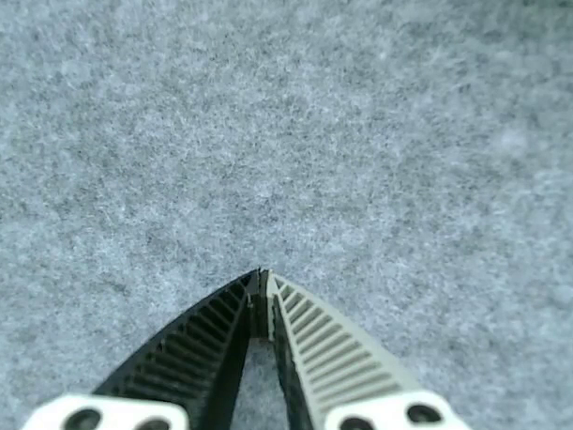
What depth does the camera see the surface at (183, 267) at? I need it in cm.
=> 14.4 centimeters
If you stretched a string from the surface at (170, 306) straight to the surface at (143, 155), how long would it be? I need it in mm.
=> 51 millimeters
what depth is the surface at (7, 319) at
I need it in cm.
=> 14.9 centimeters
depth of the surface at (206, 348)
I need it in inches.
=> 4.1 inches
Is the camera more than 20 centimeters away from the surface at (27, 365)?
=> Nope
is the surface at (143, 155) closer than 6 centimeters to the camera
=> Nope
